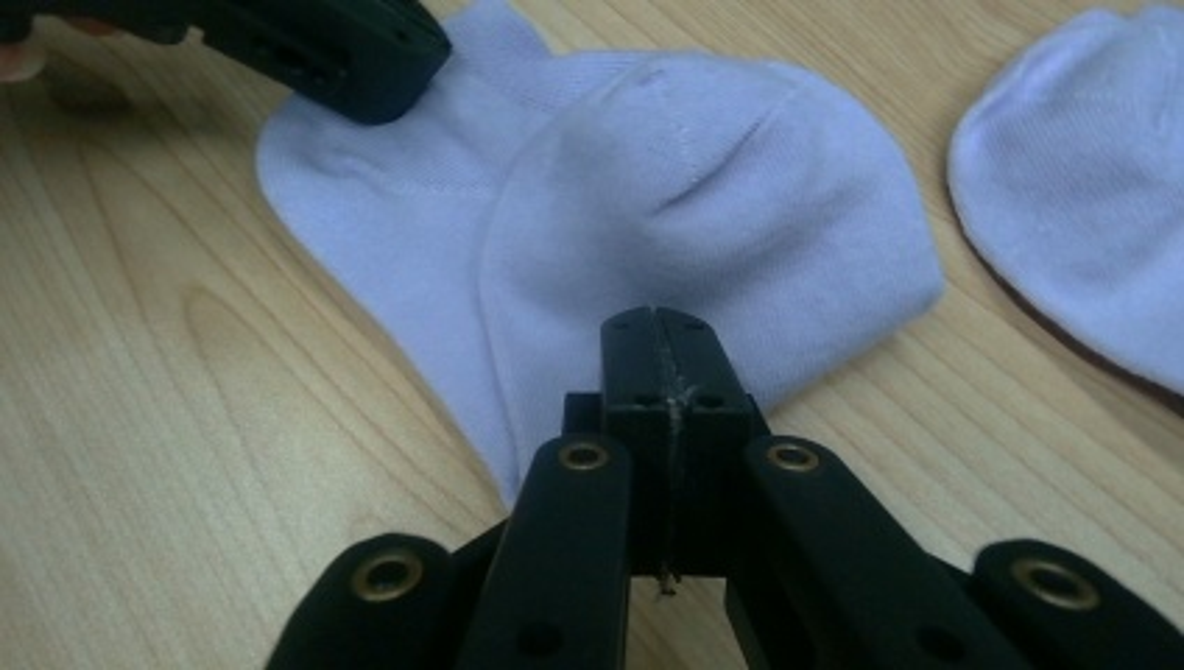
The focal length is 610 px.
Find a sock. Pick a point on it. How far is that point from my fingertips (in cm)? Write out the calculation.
Where the fingertips would meet: at (639, 369), depth ≈ 11.2 cm
Sock: at (707, 194), depth ≈ 10.5 cm
Forward = object depth - fingertip depth = 10.5 - 11.2 = -0.7 cm
Right of the fingertips ≈ 1.1 cm
Down from the fingertips ≈ -3.1 cm
Distance = sqrt(forward^2 + right^2 + down^2) = sqrt((-0.7)^2 + 1.1^2 + (-3.1)^2) = 3.4 cm
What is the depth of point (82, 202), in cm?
12.7
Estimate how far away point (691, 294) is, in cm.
9.5
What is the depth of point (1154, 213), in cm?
11.5
